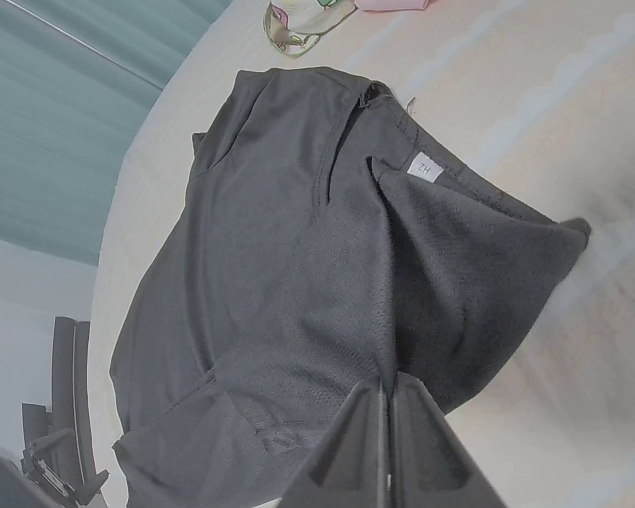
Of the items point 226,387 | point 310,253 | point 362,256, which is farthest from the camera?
point 226,387

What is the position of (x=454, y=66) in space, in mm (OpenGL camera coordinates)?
(81, 117, -141)

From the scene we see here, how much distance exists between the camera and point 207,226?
0.290m

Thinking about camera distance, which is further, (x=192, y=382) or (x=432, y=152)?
(x=192, y=382)

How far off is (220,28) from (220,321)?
90.6 cm

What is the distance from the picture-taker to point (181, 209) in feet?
1.238

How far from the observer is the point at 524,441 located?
8.1cm

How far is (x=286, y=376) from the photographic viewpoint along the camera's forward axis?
0.497 ft

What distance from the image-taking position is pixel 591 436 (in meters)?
0.064

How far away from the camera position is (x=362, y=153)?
171 mm

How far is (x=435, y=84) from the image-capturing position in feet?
0.484

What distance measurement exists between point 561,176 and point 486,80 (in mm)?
75

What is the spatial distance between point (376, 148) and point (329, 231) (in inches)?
2.36

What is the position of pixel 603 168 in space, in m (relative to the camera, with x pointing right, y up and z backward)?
(0.118, 0.035, -0.077)

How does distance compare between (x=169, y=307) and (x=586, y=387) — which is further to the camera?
(x=169, y=307)

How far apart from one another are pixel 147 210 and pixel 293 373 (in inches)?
20.18

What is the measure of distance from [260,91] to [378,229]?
0.213 m

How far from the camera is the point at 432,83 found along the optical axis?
14.9cm

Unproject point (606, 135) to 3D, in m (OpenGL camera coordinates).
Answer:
(0.124, 0.052, -0.077)

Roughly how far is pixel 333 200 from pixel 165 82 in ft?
5.334

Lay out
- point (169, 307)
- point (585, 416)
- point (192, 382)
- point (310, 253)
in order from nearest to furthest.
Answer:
point (585, 416)
point (310, 253)
point (192, 382)
point (169, 307)

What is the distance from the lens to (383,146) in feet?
0.529

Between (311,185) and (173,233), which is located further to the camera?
(173,233)
